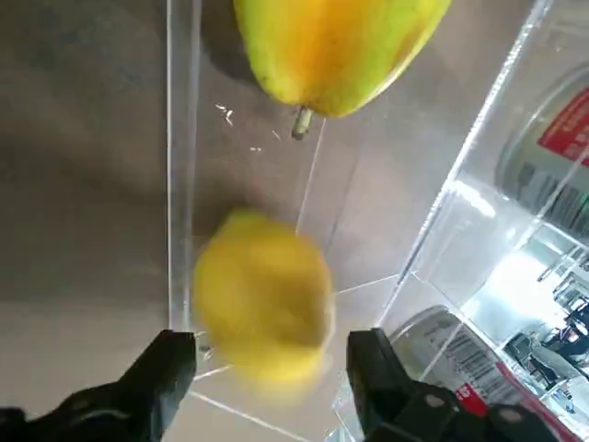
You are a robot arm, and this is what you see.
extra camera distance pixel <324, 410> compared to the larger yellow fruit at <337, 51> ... 339 millimetres
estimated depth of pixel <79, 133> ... 125 millimetres
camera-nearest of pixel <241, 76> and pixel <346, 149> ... pixel <241, 76>
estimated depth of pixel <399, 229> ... 270 millimetres
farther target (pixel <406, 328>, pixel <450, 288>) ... pixel <450, 288>
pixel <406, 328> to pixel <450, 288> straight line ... 255 millimetres
